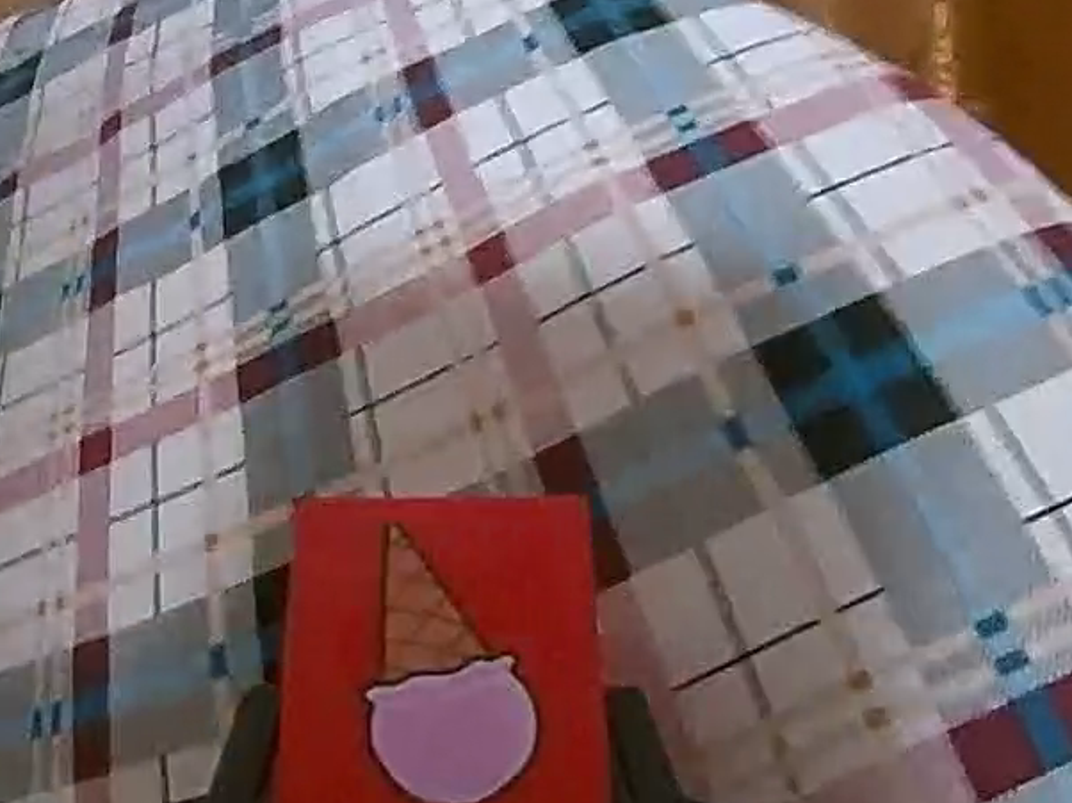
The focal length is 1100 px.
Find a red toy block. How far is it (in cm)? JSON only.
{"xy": [446, 739], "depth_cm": 10.0}
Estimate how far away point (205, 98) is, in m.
0.255
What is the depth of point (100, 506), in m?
0.189
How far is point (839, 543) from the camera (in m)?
0.128
